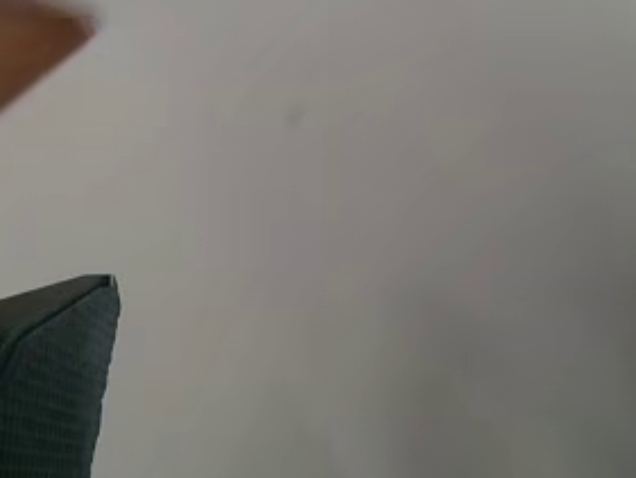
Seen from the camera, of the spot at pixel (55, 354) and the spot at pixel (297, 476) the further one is the spot at pixel (297, 476).
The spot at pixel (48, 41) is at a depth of 27 centimetres.
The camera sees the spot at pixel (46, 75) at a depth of 26 centimetres.
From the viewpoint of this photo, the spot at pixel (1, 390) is 7 centimetres away.
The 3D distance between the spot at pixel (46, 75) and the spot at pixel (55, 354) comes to 19 centimetres.
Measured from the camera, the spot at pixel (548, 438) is 18 centimetres away.
